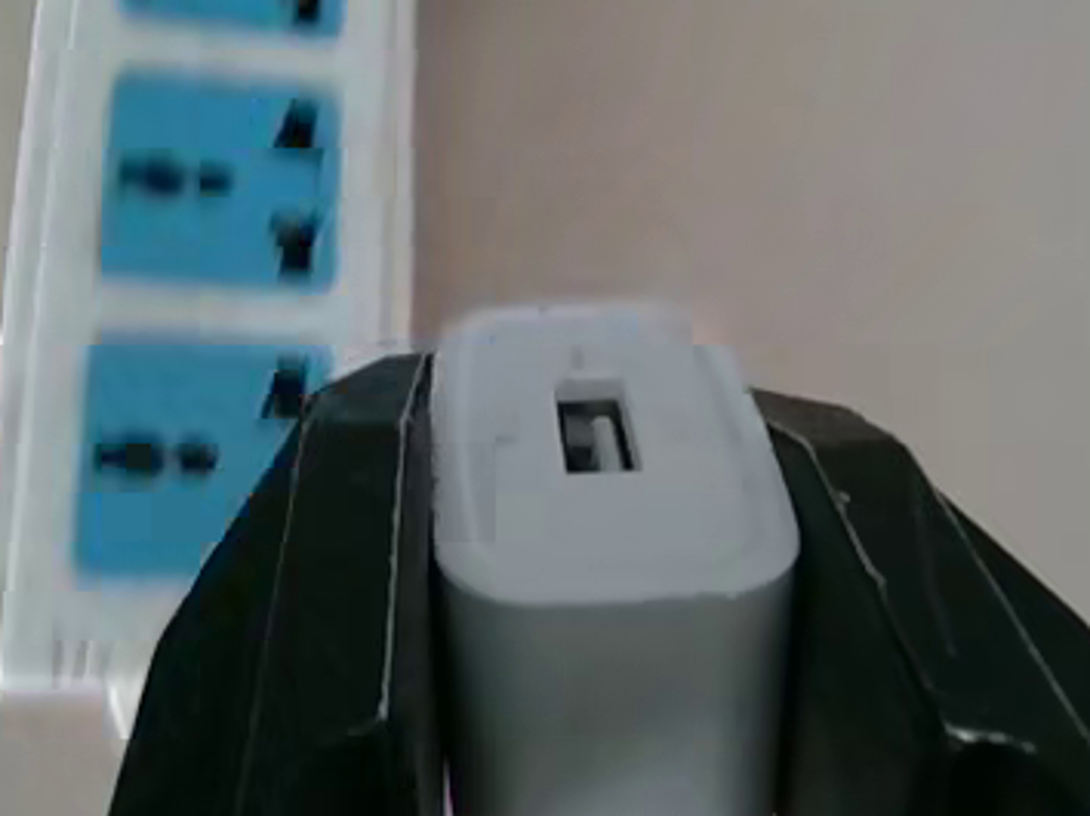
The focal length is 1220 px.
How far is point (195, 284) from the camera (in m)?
0.178
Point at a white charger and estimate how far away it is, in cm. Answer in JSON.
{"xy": [614, 525], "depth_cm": 7.3}
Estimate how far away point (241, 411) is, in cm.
17.5
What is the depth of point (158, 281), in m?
0.177
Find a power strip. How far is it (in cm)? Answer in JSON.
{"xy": [210, 220], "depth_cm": 18.2}
